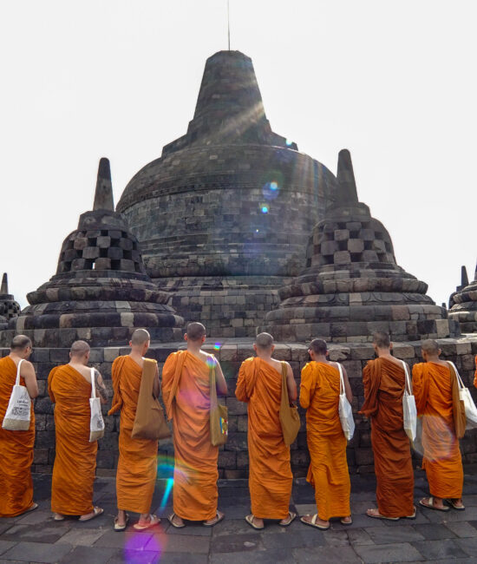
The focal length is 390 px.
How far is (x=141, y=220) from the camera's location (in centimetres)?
1678

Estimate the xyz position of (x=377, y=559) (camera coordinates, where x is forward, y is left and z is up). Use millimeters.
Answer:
(3418, -1228, -2444)

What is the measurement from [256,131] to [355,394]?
15621 mm

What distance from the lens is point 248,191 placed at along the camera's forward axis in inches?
618

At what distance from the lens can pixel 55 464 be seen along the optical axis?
14.6 feet

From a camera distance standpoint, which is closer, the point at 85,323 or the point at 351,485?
the point at 351,485

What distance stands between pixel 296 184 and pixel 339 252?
8.45m

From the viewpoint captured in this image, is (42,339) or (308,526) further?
(42,339)

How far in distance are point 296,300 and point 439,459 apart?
13.7 feet

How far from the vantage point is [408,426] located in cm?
417

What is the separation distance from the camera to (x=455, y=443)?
4512mm

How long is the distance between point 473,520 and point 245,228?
12.3 meters

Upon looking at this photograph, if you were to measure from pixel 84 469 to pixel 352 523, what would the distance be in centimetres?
298

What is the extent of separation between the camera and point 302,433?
5699 mm

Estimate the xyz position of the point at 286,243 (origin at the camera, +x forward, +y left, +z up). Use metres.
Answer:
(15.44, -1.92, 1.54)

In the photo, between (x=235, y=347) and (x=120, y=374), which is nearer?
(x=120, y=374)

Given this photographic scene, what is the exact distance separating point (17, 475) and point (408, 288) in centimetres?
725

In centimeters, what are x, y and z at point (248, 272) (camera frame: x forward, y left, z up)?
(1443, -37, 37)

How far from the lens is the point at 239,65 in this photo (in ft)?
63.6

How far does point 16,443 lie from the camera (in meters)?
4.54

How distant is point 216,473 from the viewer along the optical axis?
4.19 metres

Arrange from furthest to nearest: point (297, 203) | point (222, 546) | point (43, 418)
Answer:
point (297, 203)
point (43, 418)
point (222, 546)

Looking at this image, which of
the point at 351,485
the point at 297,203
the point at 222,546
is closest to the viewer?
the point at 222,546
